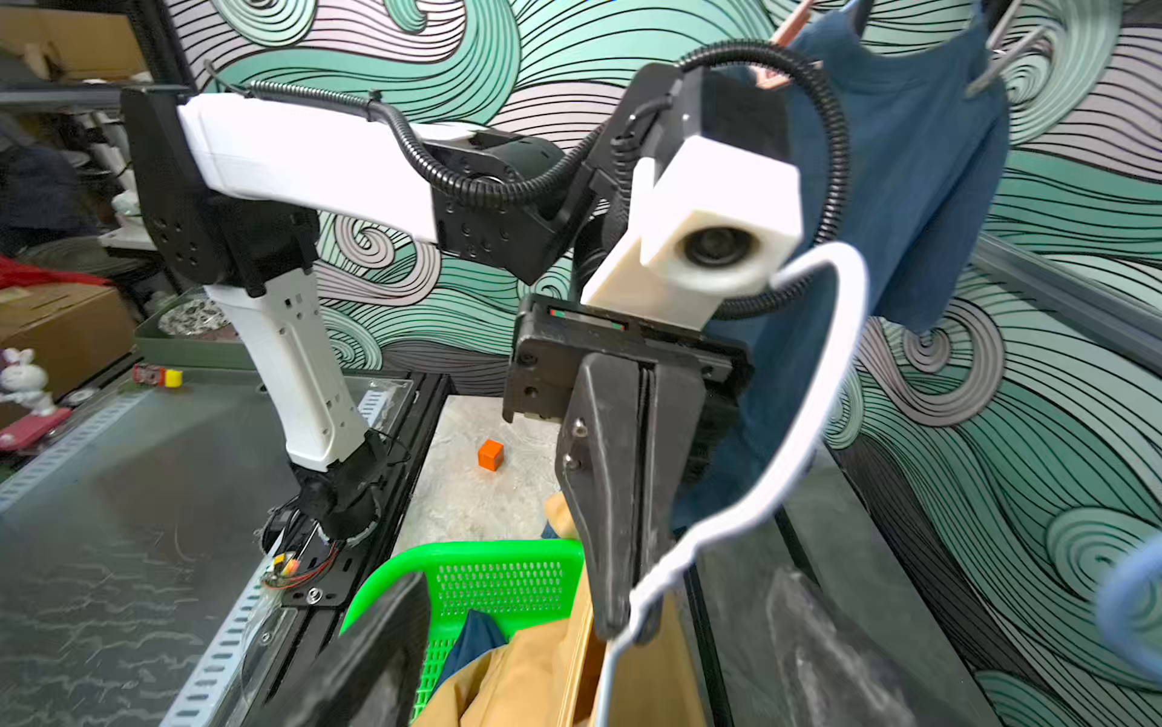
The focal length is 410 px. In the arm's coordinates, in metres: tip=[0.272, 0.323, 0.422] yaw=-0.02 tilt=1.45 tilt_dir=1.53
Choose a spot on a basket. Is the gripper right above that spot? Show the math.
Basket: at (510, 579)
Spot straight below the gripper: below the picture
Error right in the picture ~ -0.040 m
Error up in the picture ~ 0.200 m
Picture right, in the arm's axes = (cos(yaw), sin(yaw)) = (cos(-0.02), sin(-0.02)) = (1.000, -0.020)
Picture up, in the arm's axes = (-sin(yaw), cos(yaw)) = (0.020, 1.000)
Move = error right * picture right + error up * picture up = -0.040 * (1.000, -0.020) + 0.200 * (0.020, 1.000) = (-0.036, 0.201) m
Goal = tip + move = (0.272, 0.323) + (-0.036, 0.201) = (0.236, 0.524) m
Distance to move = sqrt((-0.036)**2 + 0.201**2) = 0.204 m
Lined up (within 0.02 m)? 0.204 >= 0.02, so no
